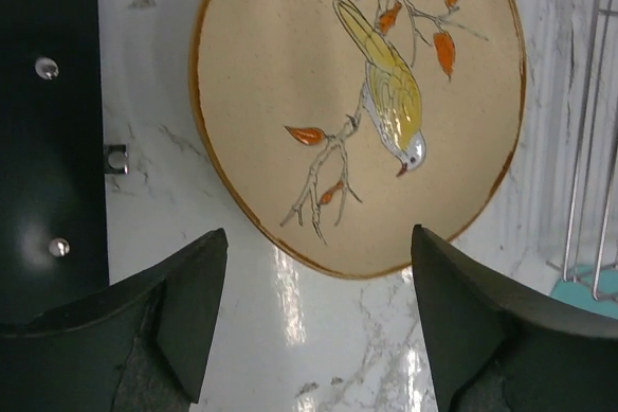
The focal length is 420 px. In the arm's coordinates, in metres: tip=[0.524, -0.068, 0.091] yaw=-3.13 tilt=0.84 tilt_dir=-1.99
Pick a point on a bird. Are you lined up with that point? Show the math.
Bird: at (392, 95)
Going straight down, the gripper lands at: (268, 211)
Error right in the image ≈ 0.077 m
Error up in the image ≈ 0.057 m
Image right, in the arm's axes = (cos(yaw), sin(yaw)) = (cos(-3.13), sin(-3.13)) = (-1.000, -0.012)
Image up, in the arm's axes = (-sin(yaw), cos(yaw)) = (0.012, -1.000)
Move = error right × image right + error up × image up = 0.077 × (-1.000, -0.012) + 0.057 × (0.012, -1.000) = (-0.076, -0.058) m
New position = tip + move = (0.524, -0.068) + (-0.076, -0.058) = (0.448, -0.126) m
Distance to move = √((-0.076)² + (-0.058)²) = 0.096 m
Lined up (within 0.02 m)? 0.096 ≥ 0.02, so no
